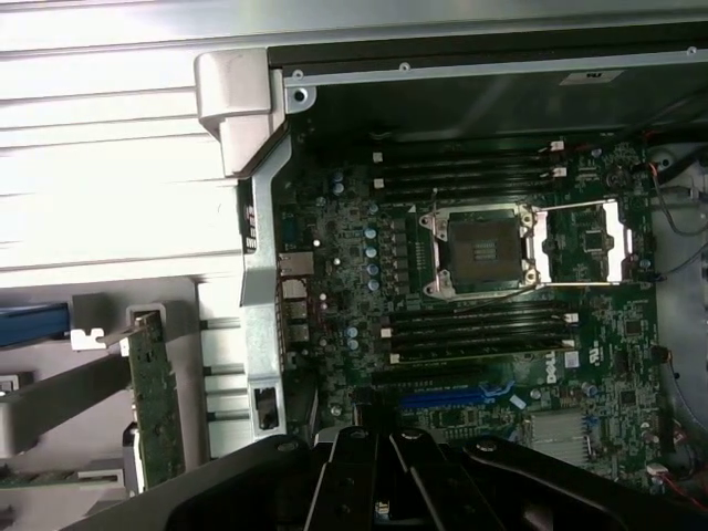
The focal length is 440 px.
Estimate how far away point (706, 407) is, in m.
0.375
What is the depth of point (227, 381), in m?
0.372
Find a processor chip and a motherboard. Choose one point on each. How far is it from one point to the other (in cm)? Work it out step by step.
Processor chip: at (485, 248), depth ≈ 35.2 cm
Motherboard: at (468, 281), depth ≈ 35.2 cm
Difference across the image ≈ 3.0 cm
Depth difference = 35.2 − 35.2 = 0.0 cm
Total distance = √(difference across the image² + depth difference²) = √(3.0² + 0.0²) = 3.0 cm
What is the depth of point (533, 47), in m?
0.204
